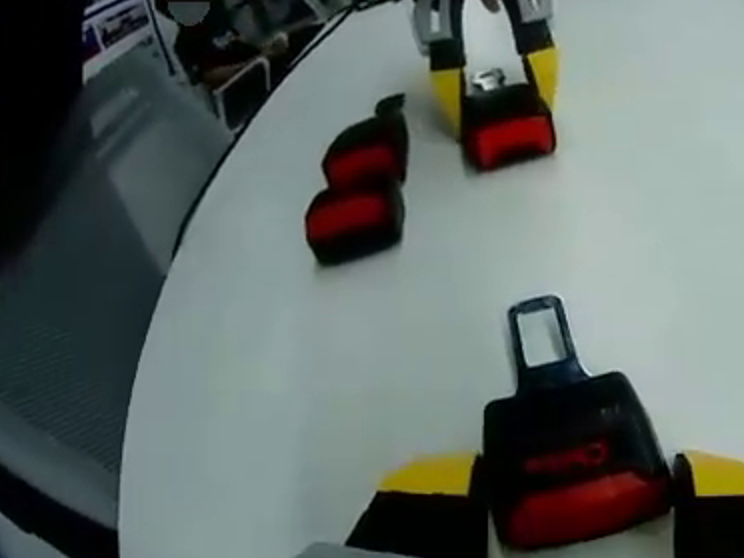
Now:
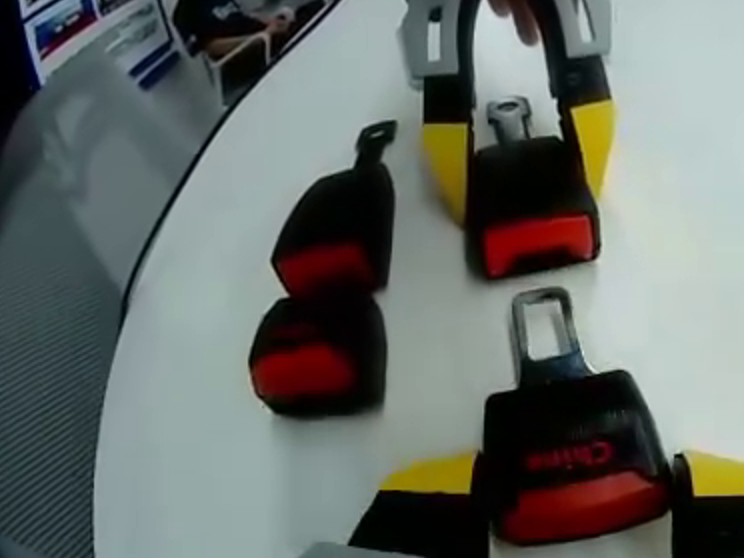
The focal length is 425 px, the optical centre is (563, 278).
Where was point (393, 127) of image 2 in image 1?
[402, 96]
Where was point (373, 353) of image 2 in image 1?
[396, 203]
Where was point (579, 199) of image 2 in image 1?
[538, 109]
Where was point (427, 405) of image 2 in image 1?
[432, 239]
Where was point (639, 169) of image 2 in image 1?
[589, 102]
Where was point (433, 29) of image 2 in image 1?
[433, 13]
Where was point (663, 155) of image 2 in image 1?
[609, 93]
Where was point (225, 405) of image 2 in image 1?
[272, 275]
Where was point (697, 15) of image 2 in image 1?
[652, 2]
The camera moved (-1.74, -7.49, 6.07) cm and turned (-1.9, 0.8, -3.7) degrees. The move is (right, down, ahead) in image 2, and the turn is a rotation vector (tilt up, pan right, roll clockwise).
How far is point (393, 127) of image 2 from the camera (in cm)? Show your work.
Same point in image 1: (402, 96)
Lens distortion: too large to triangulate
Depth ≈ 26.1 cm
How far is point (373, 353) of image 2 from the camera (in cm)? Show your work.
Same point in image 1: (396, 203)
Lens distortion: too large to triangulate
Depth ≈ 13.5 cm
